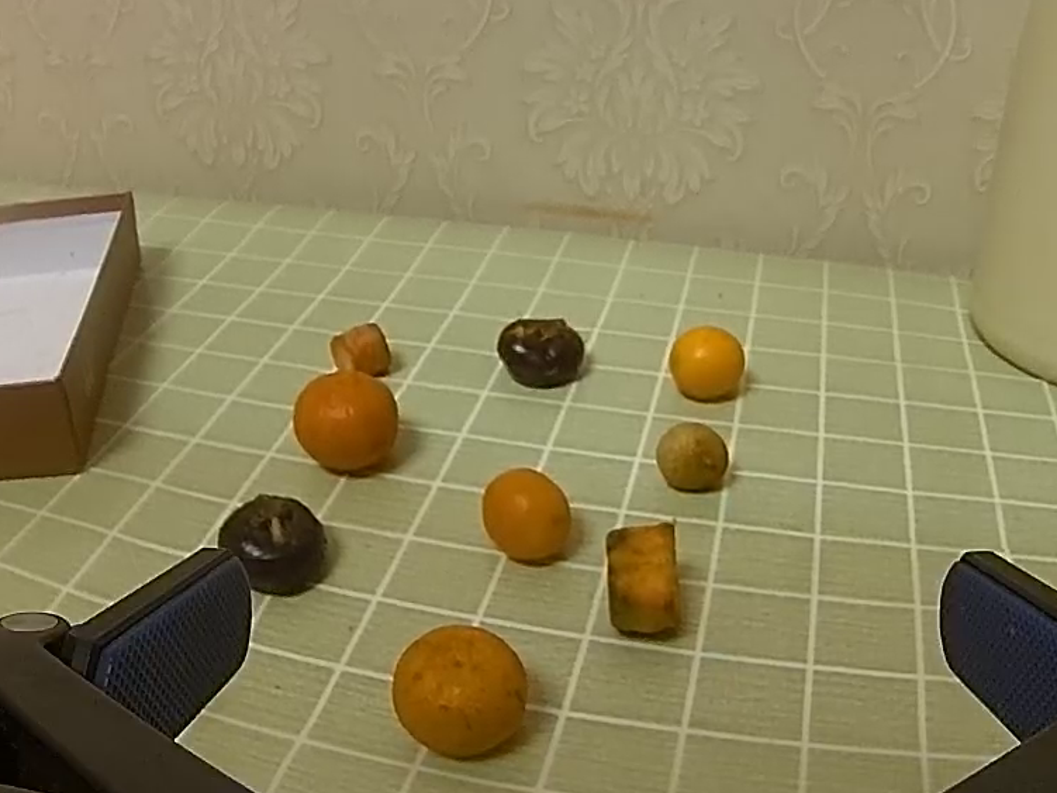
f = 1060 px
Query: Move the orange at column 345, row 416, not the camera: which way, horizontally, gets it centred in the image?
Result: right
Query: Direction check: does moving the brown chunk at column 642, row 555 to the orange at column 345, row 416 mean going left or right in the image?
Result: left
Query: Which vertical direction in the image is the orange at column 345, row 416 from the brown chunk at column 642, row 555? Answer up or down.
Result: up
Query: Hey, can you tell me if the orange at column 345, row 416 is narrower than 0.02 metres? Yes or no?
Result: no
